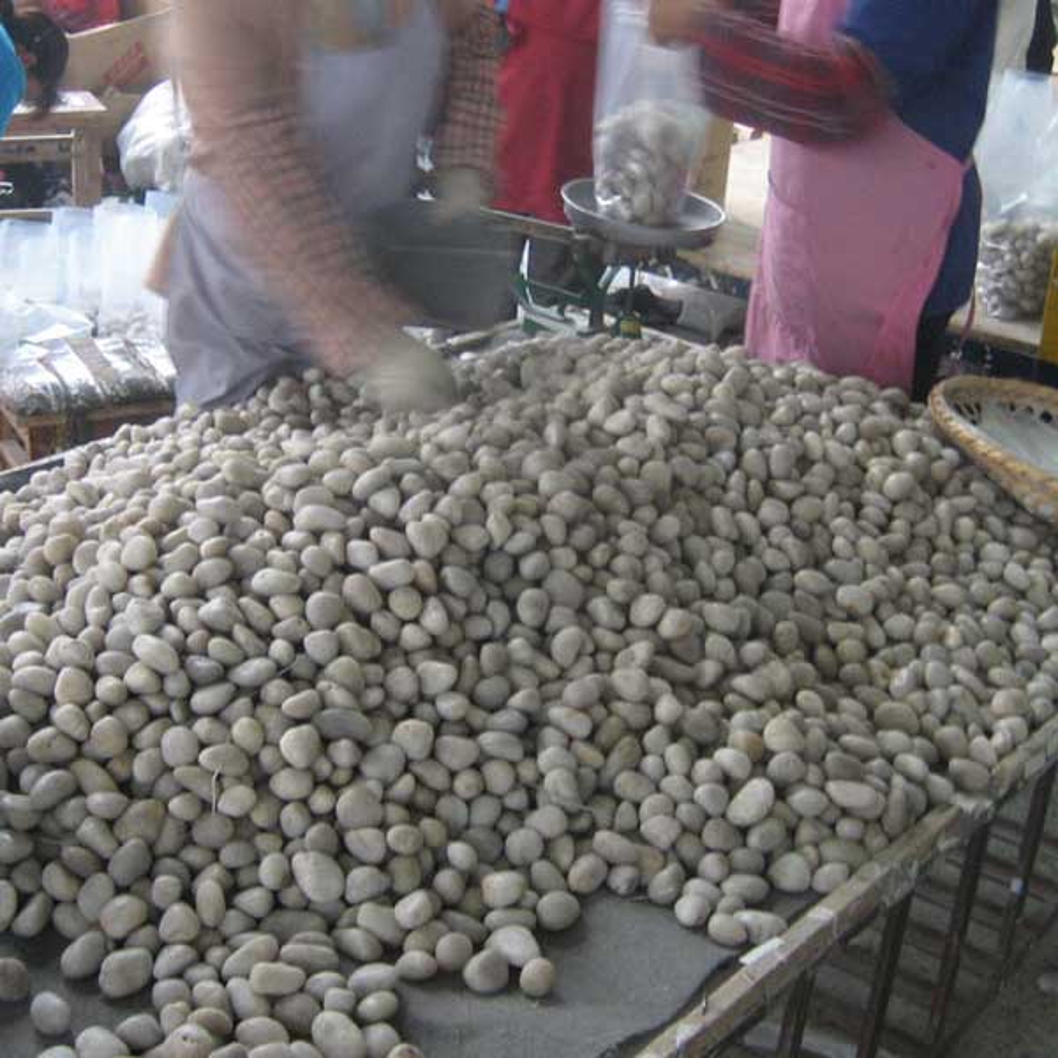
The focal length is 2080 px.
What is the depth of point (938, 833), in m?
2.381
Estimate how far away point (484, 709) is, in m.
2.390
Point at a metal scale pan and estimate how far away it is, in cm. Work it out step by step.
Position in the image: (642, 235)
Edges: (566, 212), (716, 231)
Apparent span = sqrt((716 - 566)^2 + (231 - 212)^2) = 151 px
Actual span ≈ 26.0 cm
Distance from the camera = focal length * actual span / apparent span = 2080 * 26.0 / 151 = 358.1 cm
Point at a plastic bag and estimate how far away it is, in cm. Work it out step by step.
Position in the image: (156, 141)
Edges: (145, 189), (166, 81)
Apparent span = sqrt((166 - 145)^2 + (189 - 81)^2) = 110 px
Actual span ≈ 25.1 cm
Distance from the camera = focal length * actual span / apparent span = 2080 * 25.1 / 110 = 474.6 cm
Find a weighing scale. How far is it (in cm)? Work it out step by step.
Position in the image: (614, 263)
Edges: (514, 281), (715, 237)
Apparent span = sqrt((715 - 514)^2 + (281 - 237)^2) = 206 px
Actual span ≈ 36.4 cm
Distance from the camera = focal length * actual span / apparent span = 2080 * 36.4 / 206 = 367.5 cm
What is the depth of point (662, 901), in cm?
231.9
